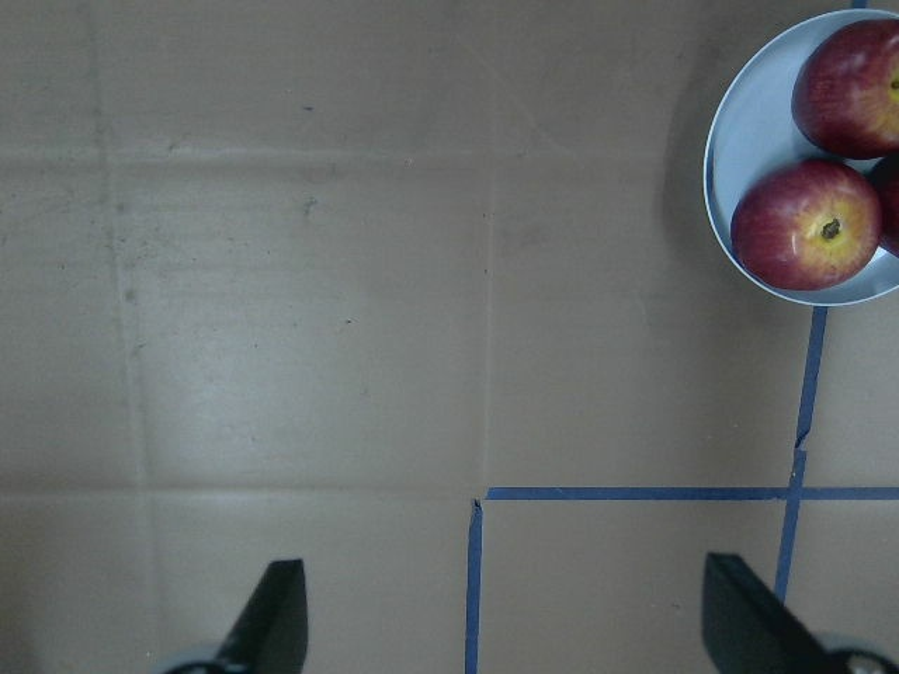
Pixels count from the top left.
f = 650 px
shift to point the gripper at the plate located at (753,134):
Right by 18.1 cm, up by 16.3 cm
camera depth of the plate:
42.2 cm
